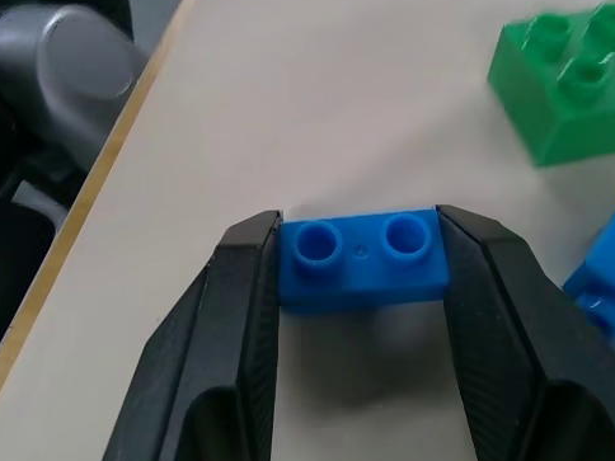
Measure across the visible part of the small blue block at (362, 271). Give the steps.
Actual span ≈ 1.6 cm
Opposite edges: (357, 217), (366, 306)
Apparent span = sqrt((366 - 357)^2 + (306 - 217)^2) = 89 px
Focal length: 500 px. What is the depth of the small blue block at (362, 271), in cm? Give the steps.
Distance from the camera = focal length * actual span / apparent span = 500 * 1.6 / 89 = 9.0 cm
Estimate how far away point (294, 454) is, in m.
0.084
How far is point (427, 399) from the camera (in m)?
0.089
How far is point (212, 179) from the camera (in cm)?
11.7
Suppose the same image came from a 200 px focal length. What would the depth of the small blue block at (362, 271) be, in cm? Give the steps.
Distance from the camera = focal length * actual span / apparent span = 200 * 1.6 / 89 = 3.6 cm
